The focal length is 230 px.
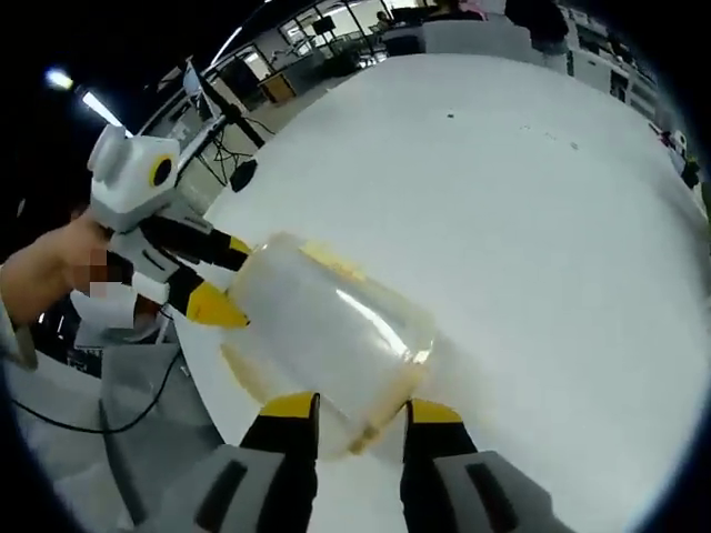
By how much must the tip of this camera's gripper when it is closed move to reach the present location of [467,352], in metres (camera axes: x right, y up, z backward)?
(0.078, -0.001, -0.041)

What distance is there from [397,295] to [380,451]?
142mm

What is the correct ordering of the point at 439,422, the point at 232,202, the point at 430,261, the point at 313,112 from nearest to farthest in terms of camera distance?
the point at 439,422, the point at 430,261, the point at 232,202, the point at 313,112

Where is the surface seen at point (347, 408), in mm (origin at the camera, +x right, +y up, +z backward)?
(-8, -107, -181)

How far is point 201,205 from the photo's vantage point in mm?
2645

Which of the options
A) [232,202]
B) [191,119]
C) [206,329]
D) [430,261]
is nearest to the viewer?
[430,261]

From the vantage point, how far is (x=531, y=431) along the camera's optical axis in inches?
4.60

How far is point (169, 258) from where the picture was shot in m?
0.137

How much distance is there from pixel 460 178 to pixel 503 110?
223 mm

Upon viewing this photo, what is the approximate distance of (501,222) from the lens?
199 mm

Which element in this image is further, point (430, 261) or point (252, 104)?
point (252, 104)

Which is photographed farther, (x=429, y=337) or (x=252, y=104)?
(x=252, y=104)

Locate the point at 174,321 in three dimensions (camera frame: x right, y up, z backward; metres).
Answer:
(-0.379, -0.080, -0.375)

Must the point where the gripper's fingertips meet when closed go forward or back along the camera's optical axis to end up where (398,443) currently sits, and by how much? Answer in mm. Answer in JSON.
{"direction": "forward", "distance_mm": 30}

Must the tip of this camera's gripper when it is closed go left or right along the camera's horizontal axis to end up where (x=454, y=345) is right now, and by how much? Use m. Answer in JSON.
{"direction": "right", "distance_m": 0.069}

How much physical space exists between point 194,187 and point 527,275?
12.378 feet

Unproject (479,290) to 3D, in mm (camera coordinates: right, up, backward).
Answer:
(106, -7, -185)

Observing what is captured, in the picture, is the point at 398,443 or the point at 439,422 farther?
the point at 398,443

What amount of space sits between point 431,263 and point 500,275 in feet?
0.219

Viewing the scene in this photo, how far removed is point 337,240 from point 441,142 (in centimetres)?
21.1

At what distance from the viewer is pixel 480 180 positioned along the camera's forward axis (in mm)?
228

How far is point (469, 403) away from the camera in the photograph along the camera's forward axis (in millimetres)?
151

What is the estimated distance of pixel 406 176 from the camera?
10.80 inches

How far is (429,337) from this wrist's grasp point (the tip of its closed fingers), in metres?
0.077

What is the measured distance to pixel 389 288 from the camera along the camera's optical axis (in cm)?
22.0

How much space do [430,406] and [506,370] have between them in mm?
99

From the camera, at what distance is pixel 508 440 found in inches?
4.83
